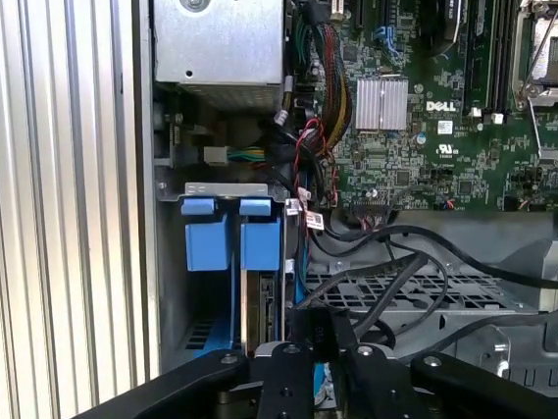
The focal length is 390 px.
| the spot at pixel (114, 133) range from camera | 35.4 cm. |
| sensor-to-spot at pixel (5, 172) distance | 35.0 cm. |
| 3D distance between the spot at pixel (114, 133) and the spot at pixel (24, 133) | 7.8 cm. |
| the spot at pixel (247, 367) depth (from camera) | 10.1 cm. |
| camera distance difference the spot at pixel (424, 186) vs the spot at pixel (263, 324) | 11.6 cm. |
| the spot at pixel (24, 133) camera distance | 34.7 cm. |
